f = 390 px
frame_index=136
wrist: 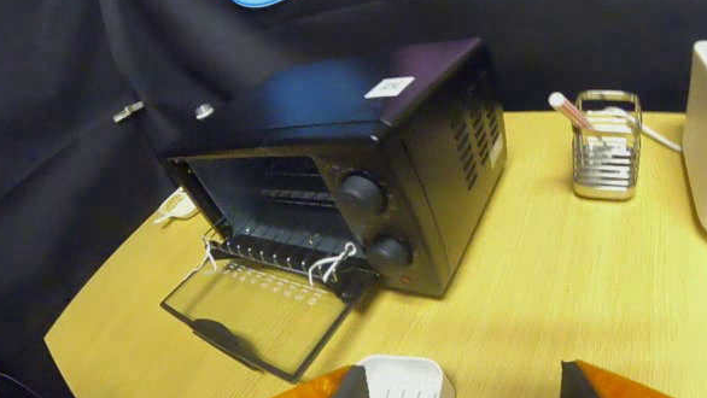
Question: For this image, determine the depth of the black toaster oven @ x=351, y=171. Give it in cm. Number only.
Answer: 28.5

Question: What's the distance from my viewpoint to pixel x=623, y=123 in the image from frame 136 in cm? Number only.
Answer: 33.9

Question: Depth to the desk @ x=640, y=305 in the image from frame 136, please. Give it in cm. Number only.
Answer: 24.8

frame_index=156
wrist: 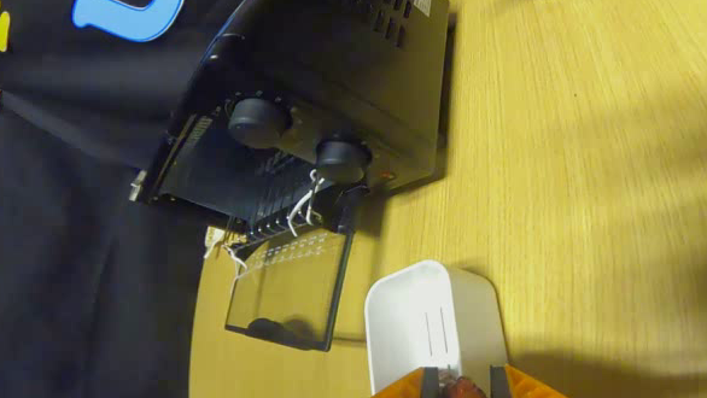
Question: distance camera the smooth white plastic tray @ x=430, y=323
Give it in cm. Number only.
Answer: 23.6

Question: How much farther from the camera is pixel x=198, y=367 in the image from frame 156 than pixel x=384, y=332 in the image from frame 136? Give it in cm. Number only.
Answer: 43.7

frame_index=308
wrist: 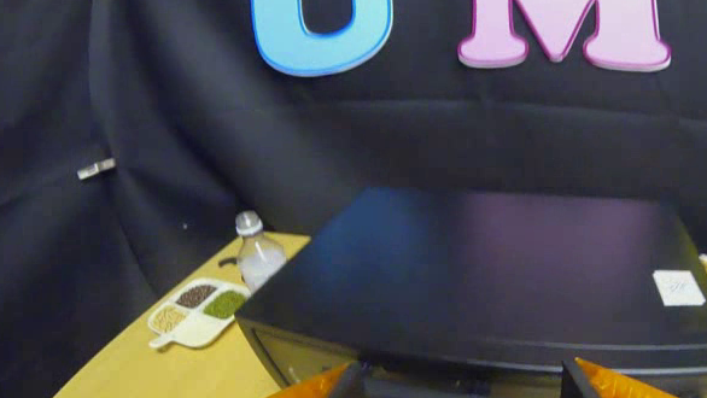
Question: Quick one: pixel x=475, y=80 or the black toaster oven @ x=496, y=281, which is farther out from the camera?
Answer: pixel x=475, y=80

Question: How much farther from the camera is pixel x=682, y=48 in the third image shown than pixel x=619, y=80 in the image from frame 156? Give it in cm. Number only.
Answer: 26.3

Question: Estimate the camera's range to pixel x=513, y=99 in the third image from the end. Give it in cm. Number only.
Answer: 70.1

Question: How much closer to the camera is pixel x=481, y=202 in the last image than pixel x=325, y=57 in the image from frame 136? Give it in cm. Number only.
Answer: 50.3

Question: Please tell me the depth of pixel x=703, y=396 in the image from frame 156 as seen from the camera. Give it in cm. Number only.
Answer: 10.3

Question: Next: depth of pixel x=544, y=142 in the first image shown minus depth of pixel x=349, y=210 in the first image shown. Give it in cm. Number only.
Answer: 18.6

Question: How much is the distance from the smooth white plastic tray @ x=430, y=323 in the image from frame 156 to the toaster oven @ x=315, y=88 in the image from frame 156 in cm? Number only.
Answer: 18.2

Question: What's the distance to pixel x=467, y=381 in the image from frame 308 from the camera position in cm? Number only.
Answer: 17.9

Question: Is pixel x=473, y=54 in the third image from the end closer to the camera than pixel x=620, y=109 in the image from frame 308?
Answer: Yep

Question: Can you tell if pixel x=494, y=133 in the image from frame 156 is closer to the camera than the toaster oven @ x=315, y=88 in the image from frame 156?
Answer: Nope

